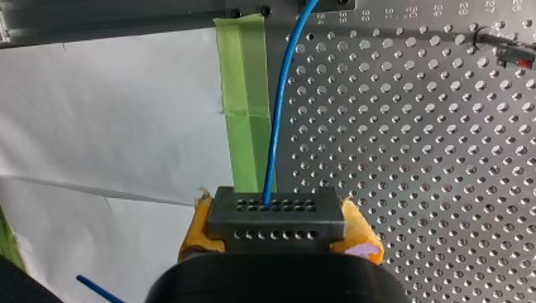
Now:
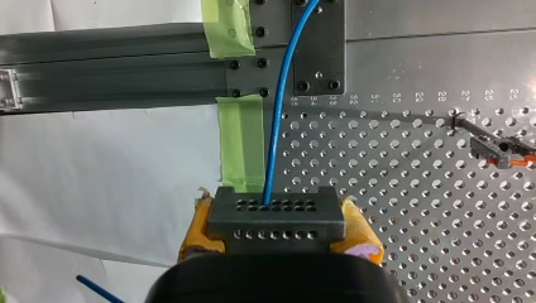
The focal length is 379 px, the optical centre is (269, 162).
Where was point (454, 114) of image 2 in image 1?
[476, 29]
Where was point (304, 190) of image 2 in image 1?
[310, 121]
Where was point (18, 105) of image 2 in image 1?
[5, 38]
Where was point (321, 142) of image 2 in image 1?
[329, 66]
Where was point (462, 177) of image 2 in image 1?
[480, 100]
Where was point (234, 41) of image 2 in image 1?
out of view
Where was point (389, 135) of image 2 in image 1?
[404, 56]
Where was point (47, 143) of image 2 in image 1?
[39, 78]
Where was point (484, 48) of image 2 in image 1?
out of view
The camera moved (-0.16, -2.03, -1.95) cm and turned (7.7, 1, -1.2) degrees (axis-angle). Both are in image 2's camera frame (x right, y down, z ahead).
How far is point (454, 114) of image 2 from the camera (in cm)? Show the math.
Match in image 1: (476, 29)
Lens distortion: small
Corrected for the turn = (476, 29) rotated by (-7.7, -1, 1.2) degrees = (462, 89)
Parallax in y = 89 − 114 = -25 px
Pixels from centre = 89 − 162 = -73 px
Depth = (focal length × move down − pixels from centre × move ahead) / parallax = (379 × (-2.03) − (-73) × (-1.95)) / (-25) = (-769.37 − 142.35) / (-25) = -911.72 / (-25) = 36.5 cm
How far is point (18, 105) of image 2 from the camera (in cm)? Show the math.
Match in image 1: (5, 38)
Lens distortion: small
Corrected for the turn = (5, 38) rotated by (-7.7, -1, 1.2) degrees = (7, 86)
Parallax in y = 86 − 105 = -19 px
Pixels from centre = 86 − 162 = -76 px
Depth = (focal length × move down − pixels from centre × move ahead) / parallax = (379 × (-2.03) − (-76) × (-1.95)) / (-19) = (-769.37 − 148.2) / (-19) = -917.57 / (-19) = 48.3 cm
